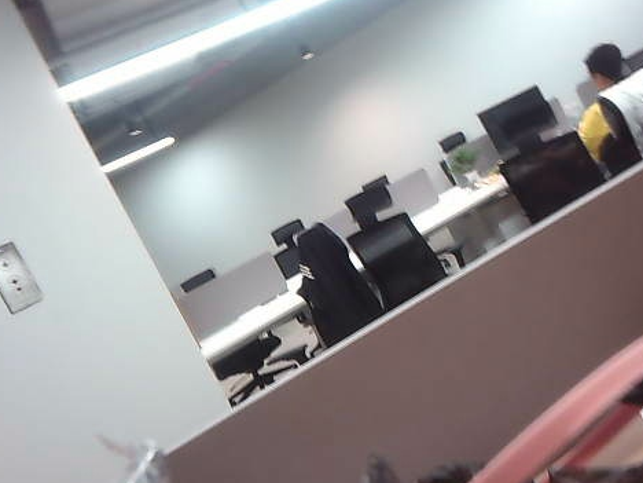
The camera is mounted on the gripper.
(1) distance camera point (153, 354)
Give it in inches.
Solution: 92.0
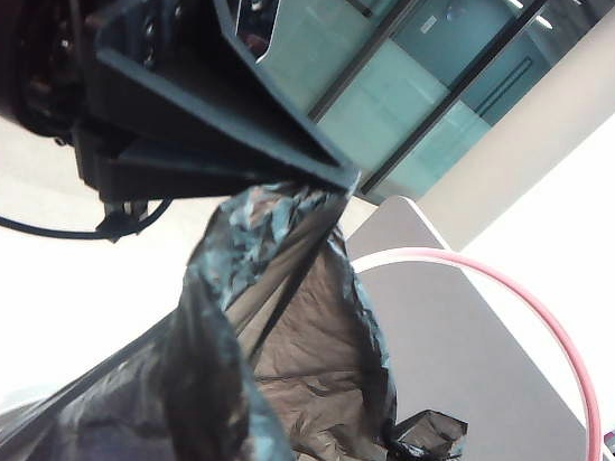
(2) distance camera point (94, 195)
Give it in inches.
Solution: 88.3
